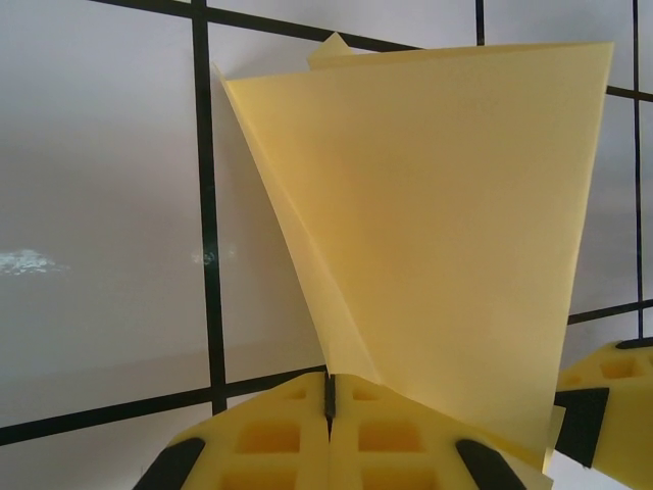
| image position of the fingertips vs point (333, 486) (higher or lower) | Higher. |
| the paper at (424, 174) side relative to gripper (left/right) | Right. |
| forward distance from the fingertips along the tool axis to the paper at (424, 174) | 36 millimetres. |
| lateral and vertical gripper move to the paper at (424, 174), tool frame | 25 millimetres right, 42 millimetres up. |
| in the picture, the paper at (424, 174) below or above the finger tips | Above. |
